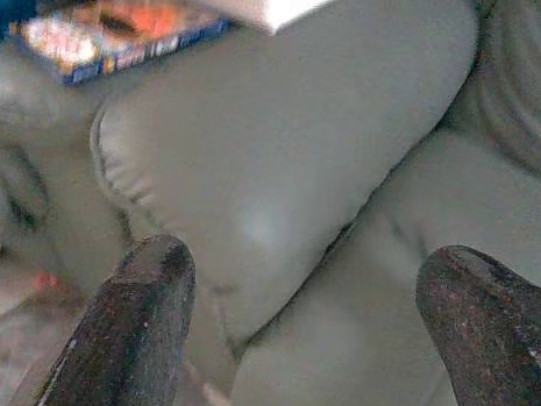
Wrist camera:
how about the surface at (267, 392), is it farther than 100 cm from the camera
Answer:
No.
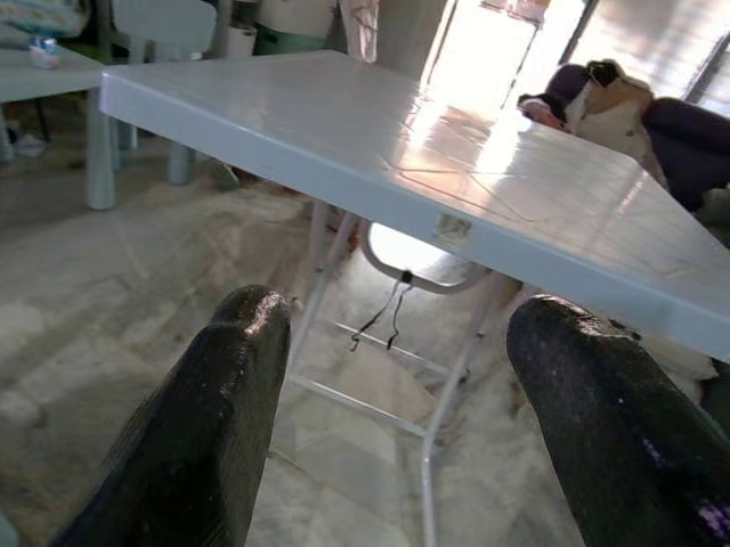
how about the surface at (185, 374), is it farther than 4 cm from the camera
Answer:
Yes.
